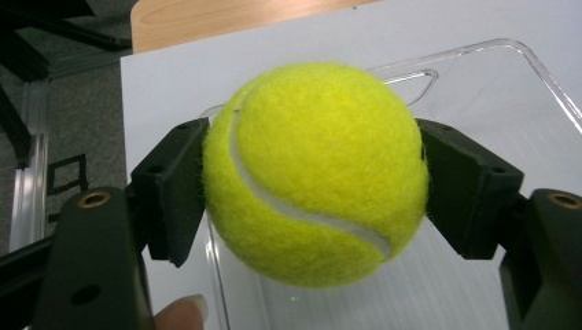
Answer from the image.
measured distance the spot at pixel x=121, y=145 to the fuzzy yellow-green tennis ball near x=312, y=171 (meters):
1.045
